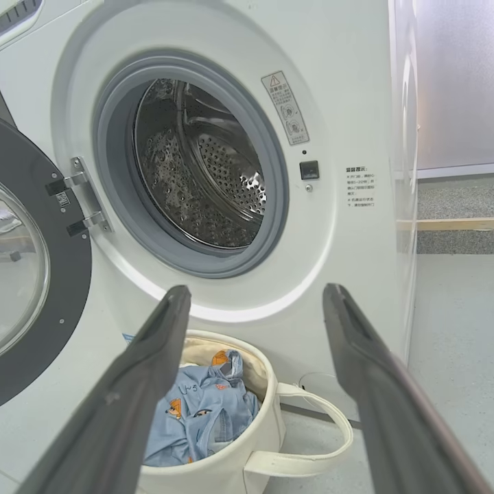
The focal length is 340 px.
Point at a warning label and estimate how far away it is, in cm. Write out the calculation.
Position in the image: (277, 88)
Edges: (271, 74), (302, 142)
Size in the image = √((302 - 271)² + (142 - 74)²) = 75 px
True size ≈ 7.7 cm
Depth = focal length · true size / size in the image = 340 · 7.7 / 75 = 34.9 cm
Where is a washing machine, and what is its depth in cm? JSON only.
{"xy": [201, 165], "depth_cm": 79.9}
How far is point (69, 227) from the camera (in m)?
0.534
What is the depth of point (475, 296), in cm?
75.4
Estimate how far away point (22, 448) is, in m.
0.671
